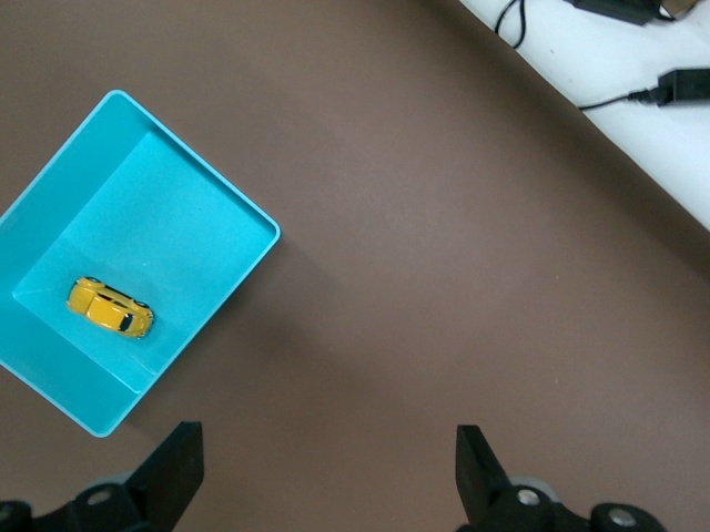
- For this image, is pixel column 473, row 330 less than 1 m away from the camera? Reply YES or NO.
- YES
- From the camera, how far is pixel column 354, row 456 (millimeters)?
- About 614 mm.
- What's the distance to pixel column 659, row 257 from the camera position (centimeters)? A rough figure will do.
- About 62 cm from the camera.
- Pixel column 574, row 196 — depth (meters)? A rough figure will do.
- Somewhere near 0.60 m.
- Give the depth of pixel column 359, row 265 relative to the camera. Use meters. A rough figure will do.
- I'd estimate 0.59 m.
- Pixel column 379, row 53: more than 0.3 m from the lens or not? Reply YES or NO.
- YES
